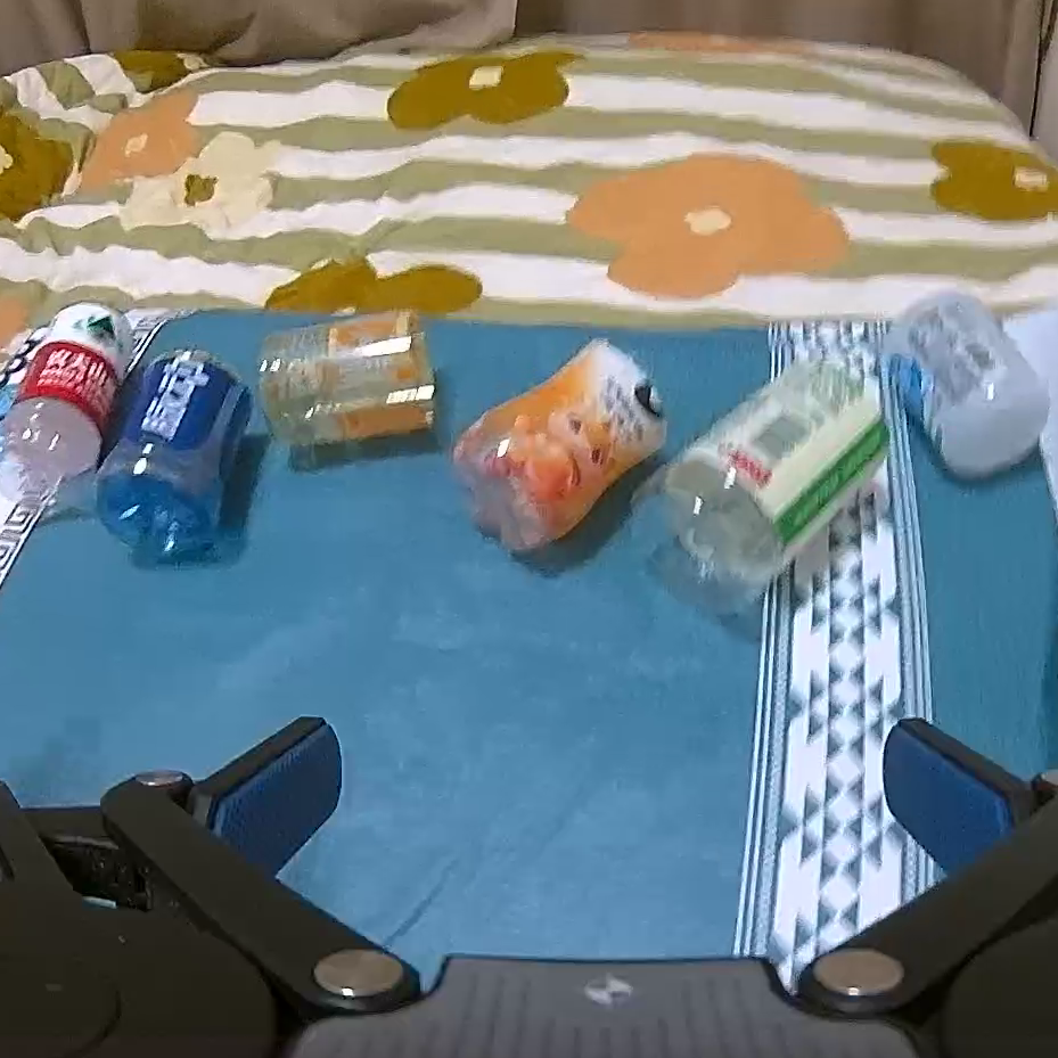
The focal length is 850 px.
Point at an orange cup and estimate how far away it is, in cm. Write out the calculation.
Location: (558, 458)
Endpoints: (473, 509), (654, 389)
Size in pixels = √((654 − 473)² + (509 − 389)²) = 217 px
Real size ≈ 9.2 cm
Distance = focal length × real size ÷ size in pixels = 850 × 9.2 ÷ 217 = 36.0 cm
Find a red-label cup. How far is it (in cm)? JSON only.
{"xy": [62, 400], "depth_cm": 38.2}
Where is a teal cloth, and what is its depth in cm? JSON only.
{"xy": [546, 689], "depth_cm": 33.2}
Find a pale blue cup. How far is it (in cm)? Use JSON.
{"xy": [968, 384], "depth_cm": 35.6}
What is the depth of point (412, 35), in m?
1.241
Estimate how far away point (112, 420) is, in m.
0.432
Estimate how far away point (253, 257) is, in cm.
88.7
